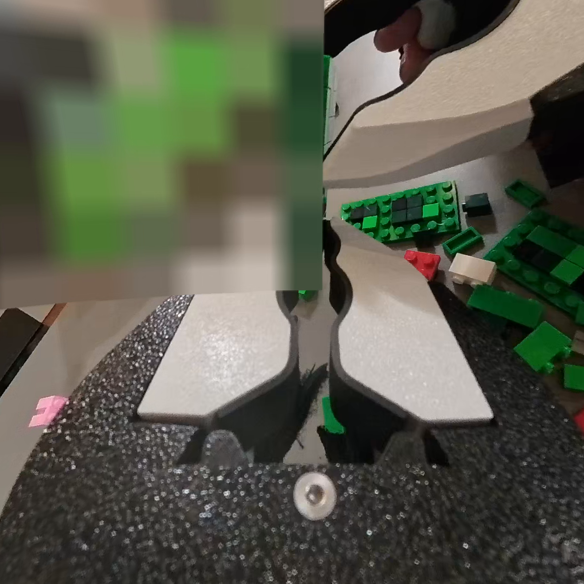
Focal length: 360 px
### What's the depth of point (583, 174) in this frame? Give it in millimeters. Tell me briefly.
From the lens, point (583, 174) is about 141 millimetres away.

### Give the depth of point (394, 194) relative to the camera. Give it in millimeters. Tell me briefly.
Point (394, 194) has a depth from the camera of 191 millimetres.

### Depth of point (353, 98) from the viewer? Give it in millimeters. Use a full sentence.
As far as I can tell, point (353, 98) is 256 millimetres from the camera.

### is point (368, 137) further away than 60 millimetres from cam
Yep.

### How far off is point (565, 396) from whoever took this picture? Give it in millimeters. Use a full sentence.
In this image, the depth of point (565, 396) is roughly 120 millimetres.

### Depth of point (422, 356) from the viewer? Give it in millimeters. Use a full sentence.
From the viewpoint of this photo, point (422, 356) is 76 millimetres away.

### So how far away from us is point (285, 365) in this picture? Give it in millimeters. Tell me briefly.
The range from the camera to point (285, 365) is 75 millimetres.

